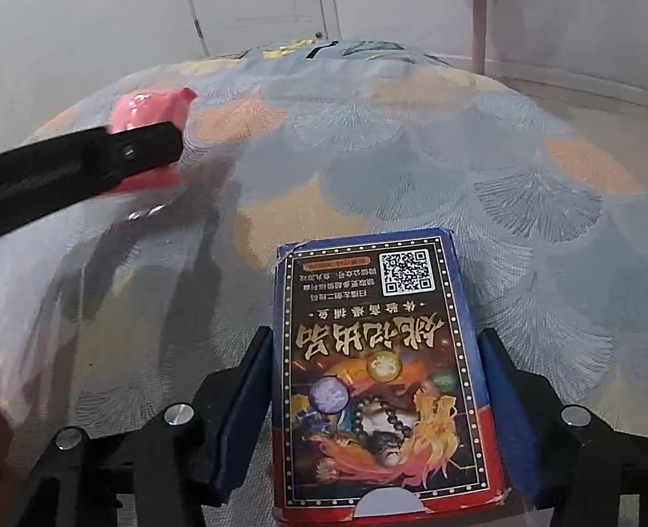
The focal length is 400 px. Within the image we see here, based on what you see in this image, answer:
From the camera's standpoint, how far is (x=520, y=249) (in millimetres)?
141

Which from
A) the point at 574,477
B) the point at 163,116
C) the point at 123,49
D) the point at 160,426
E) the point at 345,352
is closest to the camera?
the point at 574,477

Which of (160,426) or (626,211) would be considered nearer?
(160,426)

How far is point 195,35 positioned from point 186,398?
231.2 centimetres

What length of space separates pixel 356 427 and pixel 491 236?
9.3cm

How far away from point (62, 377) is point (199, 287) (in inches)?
3.16

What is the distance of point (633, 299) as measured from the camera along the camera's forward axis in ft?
0.386

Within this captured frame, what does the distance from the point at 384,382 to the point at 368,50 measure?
0.237 meters

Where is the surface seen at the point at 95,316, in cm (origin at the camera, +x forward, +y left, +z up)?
(16.1, 10.5, -2.5)

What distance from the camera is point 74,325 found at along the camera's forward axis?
0.161m

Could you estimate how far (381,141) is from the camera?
0.188 meters

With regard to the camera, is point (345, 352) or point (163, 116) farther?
point (163, 116)

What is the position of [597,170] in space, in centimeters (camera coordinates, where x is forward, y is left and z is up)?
(15.3, -12.7, 4.3)

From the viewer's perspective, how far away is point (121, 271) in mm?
174

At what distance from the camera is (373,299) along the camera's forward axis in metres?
0.117

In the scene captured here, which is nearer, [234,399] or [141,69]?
[234,399]

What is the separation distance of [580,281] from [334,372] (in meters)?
0.098

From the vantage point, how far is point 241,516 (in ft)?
0.354

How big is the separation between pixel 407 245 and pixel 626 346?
8.8cm

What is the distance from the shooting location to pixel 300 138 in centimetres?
20.1

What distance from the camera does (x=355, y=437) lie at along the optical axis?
3.73 inches

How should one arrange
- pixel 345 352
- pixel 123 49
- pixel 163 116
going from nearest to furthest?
pixel 345 352 < pixel 163 116 < pixel 123 49

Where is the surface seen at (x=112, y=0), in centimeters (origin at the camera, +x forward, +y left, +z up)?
(136.2, 103.6, 116.4)
